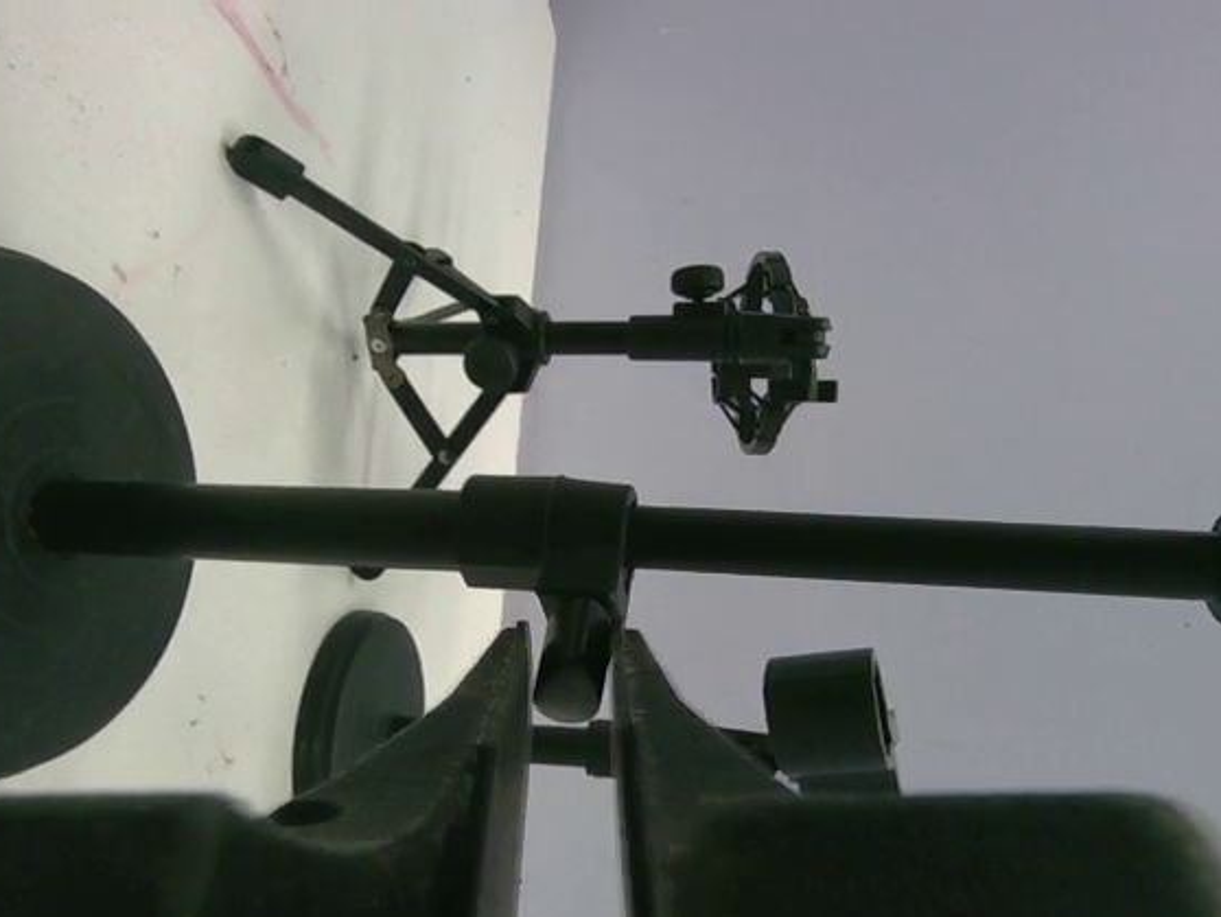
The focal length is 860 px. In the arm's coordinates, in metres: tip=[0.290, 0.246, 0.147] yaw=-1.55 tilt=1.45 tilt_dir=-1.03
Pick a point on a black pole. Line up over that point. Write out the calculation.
Black pole: at (1152, 563)
Going straight down, the gripper lands at: (563, 643)
Error right in the image: about 0.016 m
Error up in the image: about 0.013 m
Image right, in the arm's axes = (cos(yaw), sin(yaw)) = (cos(-1.55), sin(-1.55)) = (0.021, -1.000)
Image up, in the arm's axes = (-sin(yaw), cos(yaw)) = (1.000, 0.021)
Move = error right * image right + error up * image up = 0.016 * (0.021, -1.000) + 0.013 * (1.000, 0.021) = (0.013, -0.016) m
Target = tip + move = (0.290, 0.246) + (0.013, -0.016) = (0.303, 0.230) m
Length of the move = sqrt(0.013^2 + (-0.016)^2) = 0.021 m
Lined up already (within 0.02 m)? 0.021 >= 0.02, so no
